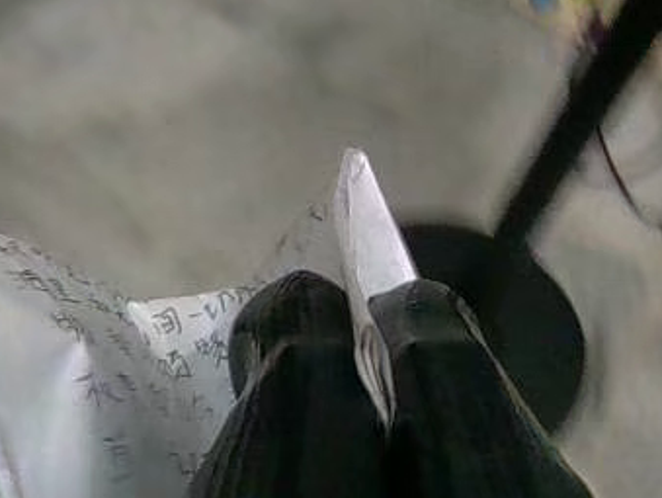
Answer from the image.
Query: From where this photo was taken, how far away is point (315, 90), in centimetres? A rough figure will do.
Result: 94 centimetres
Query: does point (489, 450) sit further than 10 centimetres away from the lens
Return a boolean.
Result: False
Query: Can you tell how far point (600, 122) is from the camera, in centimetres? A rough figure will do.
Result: 52 centimetres
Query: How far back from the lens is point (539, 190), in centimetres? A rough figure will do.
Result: 59 centimetres
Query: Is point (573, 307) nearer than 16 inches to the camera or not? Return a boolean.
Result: False
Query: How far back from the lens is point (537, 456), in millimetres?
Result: 65 millimetres
